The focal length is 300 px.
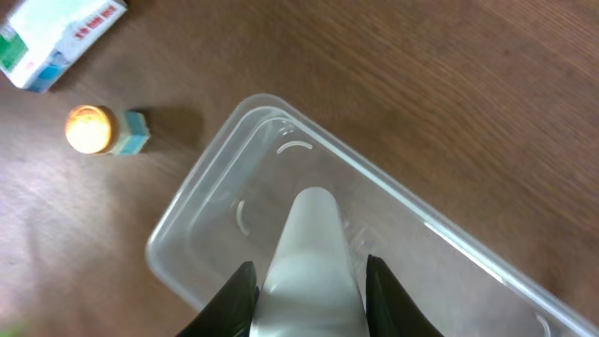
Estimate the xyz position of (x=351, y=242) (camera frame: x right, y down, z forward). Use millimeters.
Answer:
(49, 67, 271)

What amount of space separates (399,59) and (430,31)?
33 mm

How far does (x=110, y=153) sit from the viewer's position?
25.5 cm

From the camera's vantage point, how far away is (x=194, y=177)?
0.611 ft

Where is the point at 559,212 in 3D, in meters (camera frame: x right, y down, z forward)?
(0.215, 0.037, 0.247)

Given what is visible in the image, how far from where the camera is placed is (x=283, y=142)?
0.894 feet

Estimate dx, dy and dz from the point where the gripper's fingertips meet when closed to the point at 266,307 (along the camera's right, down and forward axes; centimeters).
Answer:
(-0.7, -0.1, -2.1)

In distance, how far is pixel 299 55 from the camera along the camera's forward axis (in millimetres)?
267

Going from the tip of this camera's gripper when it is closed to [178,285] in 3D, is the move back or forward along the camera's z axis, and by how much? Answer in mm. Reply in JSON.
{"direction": "forward", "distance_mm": 95}

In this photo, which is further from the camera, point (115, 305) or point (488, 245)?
point (115, 305)

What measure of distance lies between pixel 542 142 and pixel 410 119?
0.349 feet

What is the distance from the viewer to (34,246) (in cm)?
31.9

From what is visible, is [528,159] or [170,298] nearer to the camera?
[528,159]

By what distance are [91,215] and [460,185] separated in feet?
1.158

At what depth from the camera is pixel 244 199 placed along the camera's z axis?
28.2 centimetres

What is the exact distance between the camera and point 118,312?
31.0 cm

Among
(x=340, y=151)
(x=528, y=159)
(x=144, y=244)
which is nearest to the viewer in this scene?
(x=340, y=151)

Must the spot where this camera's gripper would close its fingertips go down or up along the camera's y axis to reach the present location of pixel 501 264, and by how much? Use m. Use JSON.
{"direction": "down", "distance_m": 0.048}

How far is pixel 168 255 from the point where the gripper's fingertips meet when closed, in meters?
0.134

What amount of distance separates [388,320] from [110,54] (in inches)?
13.09

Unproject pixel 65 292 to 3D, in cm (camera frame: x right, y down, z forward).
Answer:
(-24.3, 13.2, 31.7)

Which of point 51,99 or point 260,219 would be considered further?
point 51,99

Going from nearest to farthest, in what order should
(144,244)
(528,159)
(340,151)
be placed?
(340,151) → (528,159) → (144,244)

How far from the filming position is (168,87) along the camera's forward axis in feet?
0.935

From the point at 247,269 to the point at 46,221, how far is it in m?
0.337

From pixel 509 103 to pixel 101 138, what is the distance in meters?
0.333

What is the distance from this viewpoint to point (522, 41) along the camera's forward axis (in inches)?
9.53
